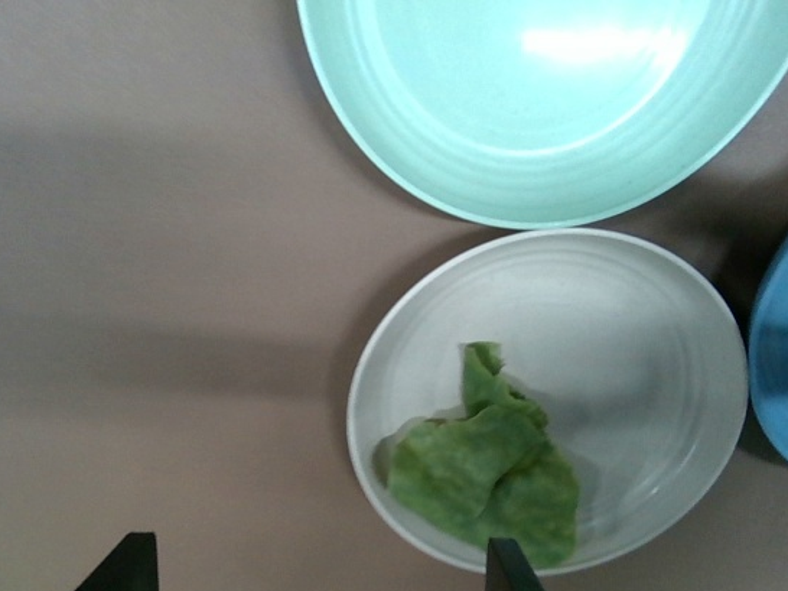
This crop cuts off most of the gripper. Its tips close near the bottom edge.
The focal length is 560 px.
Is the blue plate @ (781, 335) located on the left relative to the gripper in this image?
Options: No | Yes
No
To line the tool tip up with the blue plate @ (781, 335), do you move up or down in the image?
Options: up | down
up
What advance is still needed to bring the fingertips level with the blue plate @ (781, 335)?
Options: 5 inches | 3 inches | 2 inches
5 inches
